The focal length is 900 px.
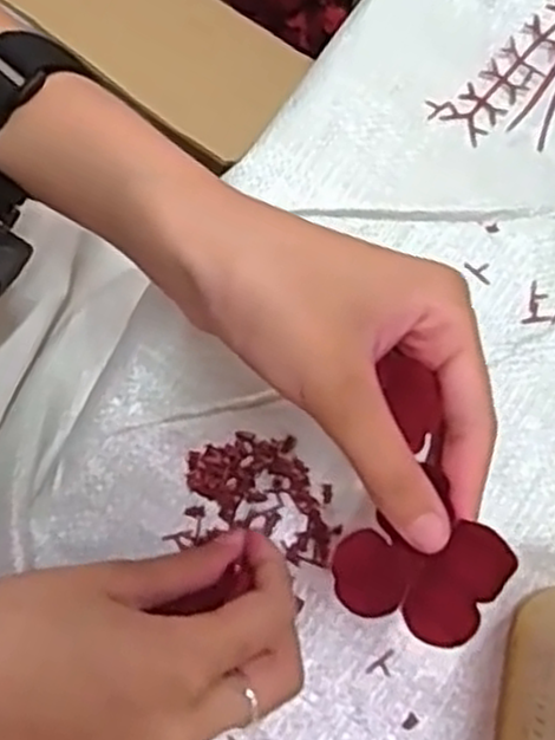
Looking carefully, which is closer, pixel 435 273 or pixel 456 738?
pixel 435 273

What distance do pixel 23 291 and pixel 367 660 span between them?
205mm

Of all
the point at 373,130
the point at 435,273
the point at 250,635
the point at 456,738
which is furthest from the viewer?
the point at 373,130

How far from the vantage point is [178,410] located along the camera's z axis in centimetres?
37.6

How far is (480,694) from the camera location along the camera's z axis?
35.9cm

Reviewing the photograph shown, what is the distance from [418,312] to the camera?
27.6cm

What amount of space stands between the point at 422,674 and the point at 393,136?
0.223 metres

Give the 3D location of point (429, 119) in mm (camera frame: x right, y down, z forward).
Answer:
(68, -113, 399)

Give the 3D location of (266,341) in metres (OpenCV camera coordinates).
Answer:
(-0.003, -0.009, 0.263)

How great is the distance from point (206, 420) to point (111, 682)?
121 mm

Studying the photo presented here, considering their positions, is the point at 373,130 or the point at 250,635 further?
the point at 373,130

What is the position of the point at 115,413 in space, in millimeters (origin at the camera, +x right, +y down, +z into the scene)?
(-67, 17, 375)

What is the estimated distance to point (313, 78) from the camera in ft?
1.297

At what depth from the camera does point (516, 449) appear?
37.7cm

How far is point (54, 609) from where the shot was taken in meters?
0.298

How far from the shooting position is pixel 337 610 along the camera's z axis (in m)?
0.367

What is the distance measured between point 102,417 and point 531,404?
17.9 cm

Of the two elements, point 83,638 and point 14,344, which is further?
point 14,344

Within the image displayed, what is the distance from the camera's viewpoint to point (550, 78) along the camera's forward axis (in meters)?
0.410

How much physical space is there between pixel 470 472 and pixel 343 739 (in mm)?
133

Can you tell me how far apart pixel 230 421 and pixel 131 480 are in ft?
0.154

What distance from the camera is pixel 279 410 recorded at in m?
0.380

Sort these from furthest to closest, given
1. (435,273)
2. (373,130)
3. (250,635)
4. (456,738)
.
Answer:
(373,130)
(456,738)
(250,635)
(435,273)
